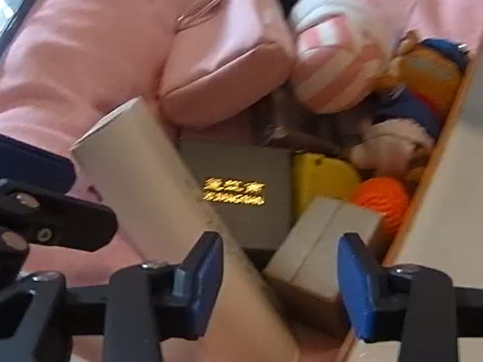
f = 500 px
Operator: If you crop this photo a little at a time from the top edge, which of the padded pink pouch or the orange crocheted ball gets cut off first?
Robot: The padded pink pouch
Operator: To stop the padded pink pouch from being pushed sideways into the orange crocheted ball, which side of the padded pink pouch should a stopper go on, left or right, as the camera sees it?
Robot: Right
Operator: If the arm is centered on the padded pink pouch and needs to be centered on the orange crocheted ball, does it move left or right in the camera view?
Robot: Right
